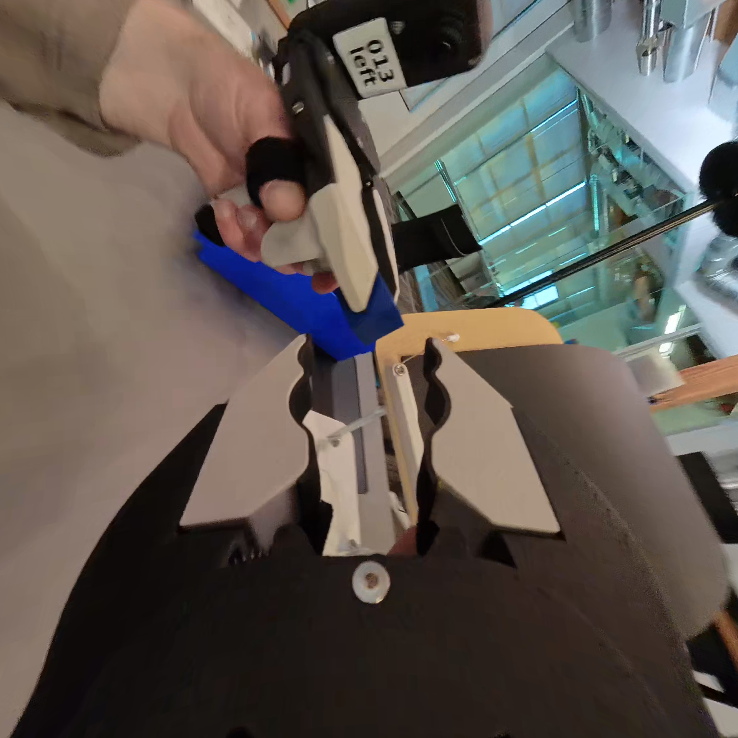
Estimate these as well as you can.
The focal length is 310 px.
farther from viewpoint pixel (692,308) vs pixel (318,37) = pixel (692,308)
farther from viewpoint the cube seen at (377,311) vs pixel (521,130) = pixel (521,130)
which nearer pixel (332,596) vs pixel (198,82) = pixel (332,596)
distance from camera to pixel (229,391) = 34.6 centimetres
